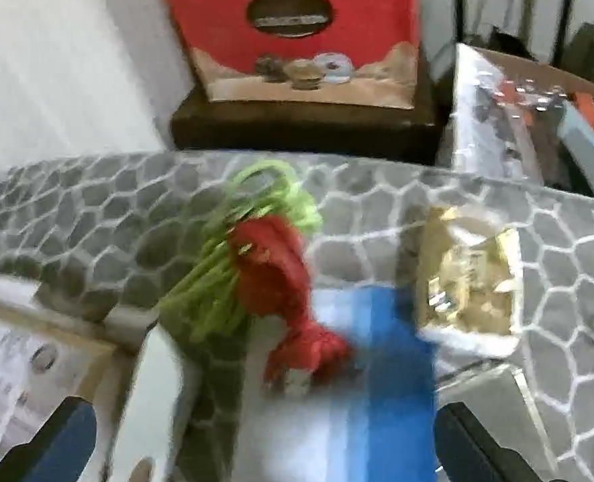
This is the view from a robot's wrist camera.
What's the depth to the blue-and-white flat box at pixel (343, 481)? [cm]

It's about 16.4 cm away.

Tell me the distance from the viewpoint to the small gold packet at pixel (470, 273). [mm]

194 mm.

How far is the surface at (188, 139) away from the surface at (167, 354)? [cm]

Around 56.8 cm, point to point.

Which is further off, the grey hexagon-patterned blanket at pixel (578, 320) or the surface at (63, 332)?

Farther: the grey hexagon-patterned blanket at pixel (578, 320)

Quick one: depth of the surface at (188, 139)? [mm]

Estimated at 673 mm.

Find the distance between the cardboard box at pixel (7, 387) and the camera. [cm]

15.0 cm from the camera.

